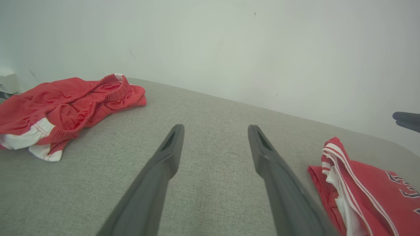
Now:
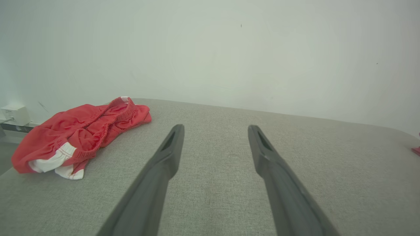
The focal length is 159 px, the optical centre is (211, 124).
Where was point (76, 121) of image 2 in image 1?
[61, 95]
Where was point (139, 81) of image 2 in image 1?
[139, 60]
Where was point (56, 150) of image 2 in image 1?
[31, 126]
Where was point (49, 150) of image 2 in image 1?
[23, 125]
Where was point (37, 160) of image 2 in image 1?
[7, 135]
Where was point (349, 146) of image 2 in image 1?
[353, 156]
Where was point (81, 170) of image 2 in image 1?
[59, 151]
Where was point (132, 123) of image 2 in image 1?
[123, 104]
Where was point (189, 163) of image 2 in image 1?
[183, 156]
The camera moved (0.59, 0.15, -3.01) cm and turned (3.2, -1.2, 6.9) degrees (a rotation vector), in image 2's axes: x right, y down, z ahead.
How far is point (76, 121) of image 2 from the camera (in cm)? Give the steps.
Same point in image 1: (61, 95)
Lens distortion: too large to triangulate
Estimated depth ≈ 29.7 cm
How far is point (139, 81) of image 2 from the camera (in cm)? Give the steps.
Same point in image 1: (139, 60)
Lens distortion: small
With the camera's turn undone = (139, 60) rotated by (-3.2, 1.2, -6.9) degrees = (138, 79)
Parallax in y = 79 - 81 = -2 px, too small to triangulate
Estimated depth ≈ 64.6 cm
